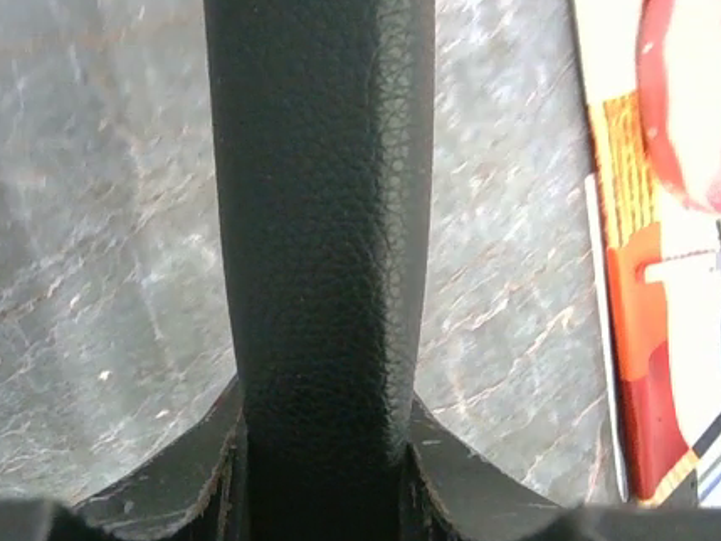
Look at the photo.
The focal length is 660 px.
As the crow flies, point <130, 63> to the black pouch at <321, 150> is 166 millimeters.
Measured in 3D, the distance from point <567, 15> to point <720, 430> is 382 millimeters.
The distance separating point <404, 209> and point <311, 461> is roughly 39 millimeters.
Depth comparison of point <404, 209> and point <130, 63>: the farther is point <130, 63>.
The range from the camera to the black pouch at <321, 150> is 83 millimeters.
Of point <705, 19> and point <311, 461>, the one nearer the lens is point <311, 461>.
